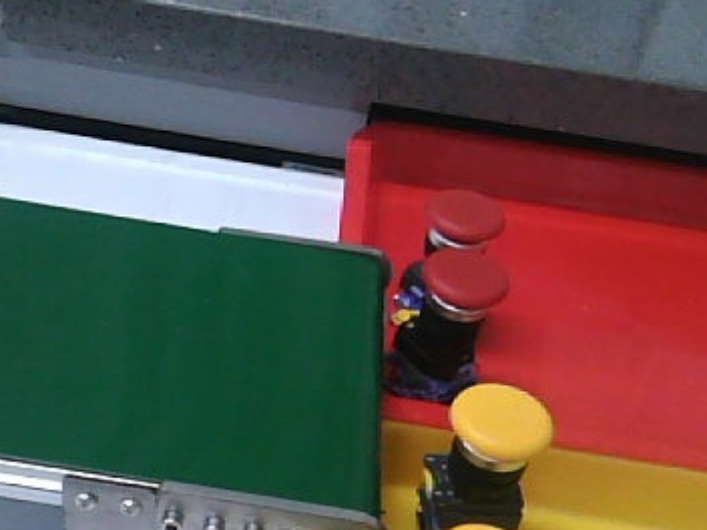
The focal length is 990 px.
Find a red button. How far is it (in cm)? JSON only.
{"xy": [462, 215], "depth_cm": 46.0}
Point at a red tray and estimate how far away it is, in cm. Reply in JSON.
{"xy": [695, 314], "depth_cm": 54.7}
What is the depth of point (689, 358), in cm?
51.9
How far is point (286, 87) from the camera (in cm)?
57.6
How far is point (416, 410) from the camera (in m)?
0.430
